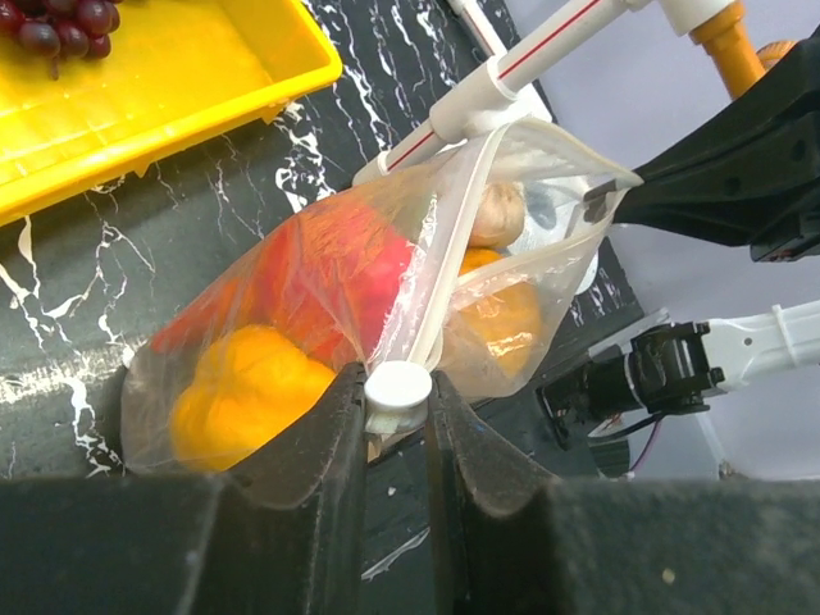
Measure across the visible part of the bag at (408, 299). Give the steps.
Physical size ≈ 27.1 cm
Edges: (123, 415), (610, 218)
Size in the image = sqrt((610 - 123)^2 + (415 - 218)^2) = 525 px
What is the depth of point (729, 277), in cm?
78.7
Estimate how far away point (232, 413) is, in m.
0.21
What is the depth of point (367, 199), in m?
0.20
